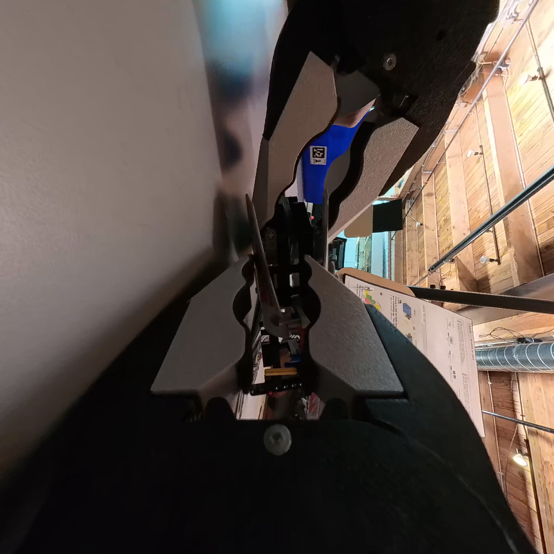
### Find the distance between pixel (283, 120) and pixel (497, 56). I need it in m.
approximately 6.645 meters

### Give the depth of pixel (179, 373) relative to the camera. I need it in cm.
approximately 6.7 centimeters

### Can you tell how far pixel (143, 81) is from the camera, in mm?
approximately 74 millimeters

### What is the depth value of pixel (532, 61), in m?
approximately 3.403 meters

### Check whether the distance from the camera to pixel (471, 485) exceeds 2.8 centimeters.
yes

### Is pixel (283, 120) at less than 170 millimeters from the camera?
yes

